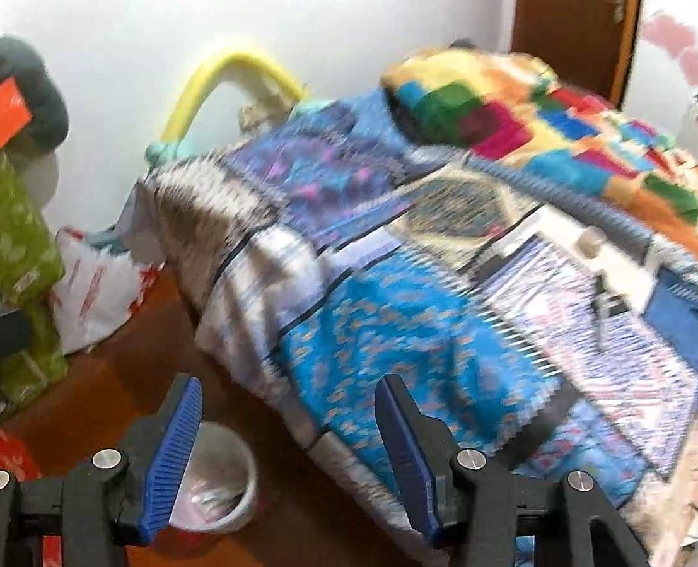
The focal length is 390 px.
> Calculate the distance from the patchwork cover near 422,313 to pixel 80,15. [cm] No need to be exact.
about 105 centimetres
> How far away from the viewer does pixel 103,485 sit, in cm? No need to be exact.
about 6 centimetres
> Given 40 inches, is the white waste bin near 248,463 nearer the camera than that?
yes
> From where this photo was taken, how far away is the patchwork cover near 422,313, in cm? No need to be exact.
about 39 centimetres
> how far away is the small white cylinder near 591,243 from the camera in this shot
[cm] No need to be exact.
about 45 centimetres
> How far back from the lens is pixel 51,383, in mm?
about 727 millimetres
